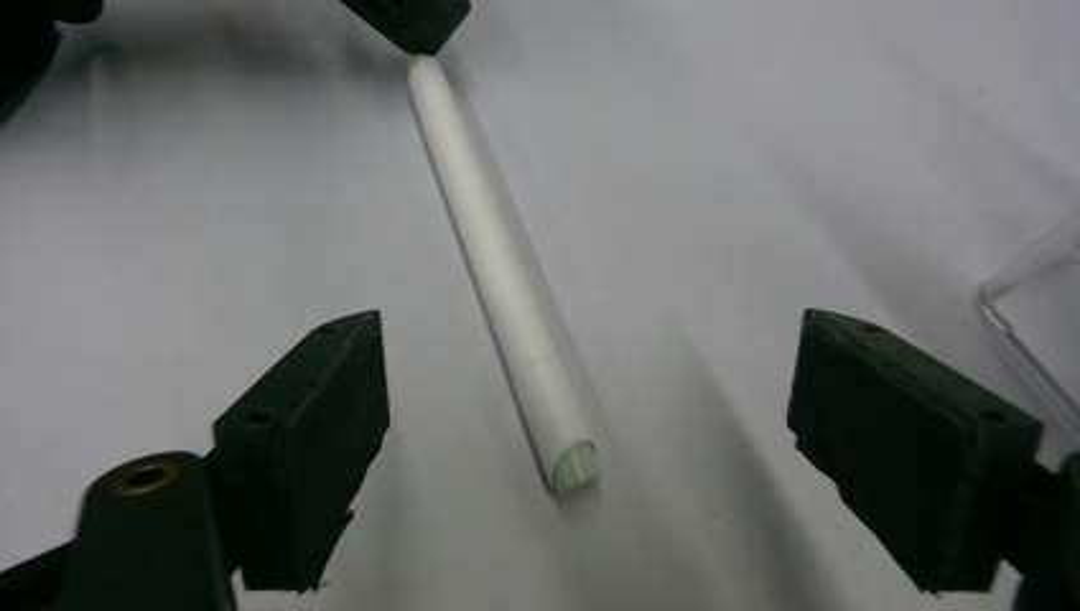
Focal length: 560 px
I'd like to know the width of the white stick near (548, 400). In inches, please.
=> 0.5 in.
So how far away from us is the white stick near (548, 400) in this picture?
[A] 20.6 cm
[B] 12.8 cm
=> [B] 12.8 cm
